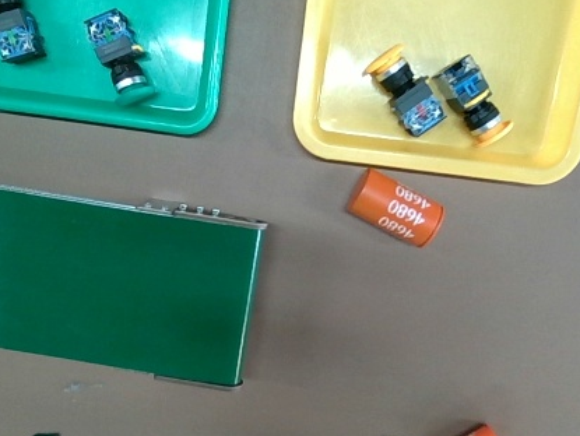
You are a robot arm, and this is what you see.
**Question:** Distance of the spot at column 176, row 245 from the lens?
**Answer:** around 471 mm

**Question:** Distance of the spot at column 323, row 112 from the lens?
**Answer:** around 524 mm

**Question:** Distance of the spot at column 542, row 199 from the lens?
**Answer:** around 539 mm

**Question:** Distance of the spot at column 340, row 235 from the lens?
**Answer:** around 543 mm

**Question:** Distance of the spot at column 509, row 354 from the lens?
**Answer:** around 564 mm

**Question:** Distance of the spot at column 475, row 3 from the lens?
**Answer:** around 511 mm

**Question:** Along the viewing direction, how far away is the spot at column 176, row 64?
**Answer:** around 516 mm

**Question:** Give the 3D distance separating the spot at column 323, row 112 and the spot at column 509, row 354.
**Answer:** around 314 mm

